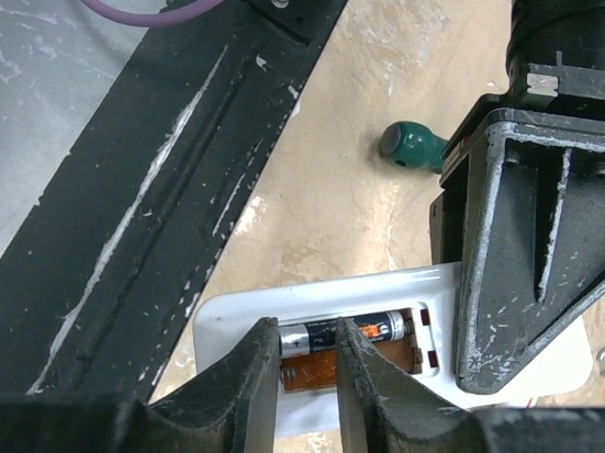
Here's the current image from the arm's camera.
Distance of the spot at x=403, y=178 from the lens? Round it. 37 cm
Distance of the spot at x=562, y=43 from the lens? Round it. 17 cm
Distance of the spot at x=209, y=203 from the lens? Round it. 32 cm
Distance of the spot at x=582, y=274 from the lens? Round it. 15 cm
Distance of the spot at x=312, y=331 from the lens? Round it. 15 cm
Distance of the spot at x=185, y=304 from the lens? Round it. 30 cm
